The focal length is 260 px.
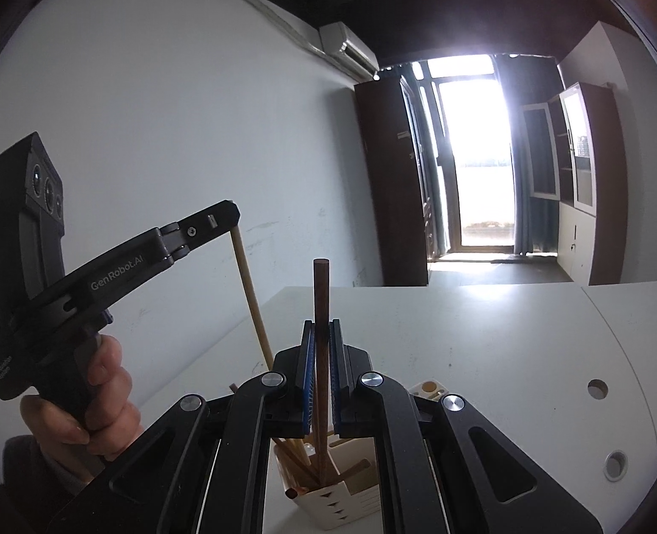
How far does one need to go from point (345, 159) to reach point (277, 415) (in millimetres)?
1879

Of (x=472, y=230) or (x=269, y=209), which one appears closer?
(x=269, y=209)

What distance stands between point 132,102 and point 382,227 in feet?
6.77

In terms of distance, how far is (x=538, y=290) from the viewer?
0.61 meters

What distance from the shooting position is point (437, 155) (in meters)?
2.67

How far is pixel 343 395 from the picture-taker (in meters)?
0.08

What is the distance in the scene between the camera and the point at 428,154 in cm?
254.4

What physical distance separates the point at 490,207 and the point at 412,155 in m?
1.46

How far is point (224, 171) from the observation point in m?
0.88

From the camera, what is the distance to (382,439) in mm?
63

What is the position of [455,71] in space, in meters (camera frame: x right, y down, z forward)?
(1.498, -2.303, 2.166)

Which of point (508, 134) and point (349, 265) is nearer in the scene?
point (349, 265)

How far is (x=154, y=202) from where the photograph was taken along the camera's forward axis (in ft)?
2.11

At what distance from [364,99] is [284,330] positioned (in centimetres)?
199.9

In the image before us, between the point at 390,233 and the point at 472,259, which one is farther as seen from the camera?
the point at 472,259

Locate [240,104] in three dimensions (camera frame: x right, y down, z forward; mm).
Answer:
(-367, -687, 906)

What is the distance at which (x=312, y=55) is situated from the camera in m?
1.36

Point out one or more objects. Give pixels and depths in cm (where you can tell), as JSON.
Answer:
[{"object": "white table", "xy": [475, 351], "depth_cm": 48.6}, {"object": "dark brown chopstick", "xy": [320, 372]}, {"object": "cream holder", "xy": [327, 504]}]
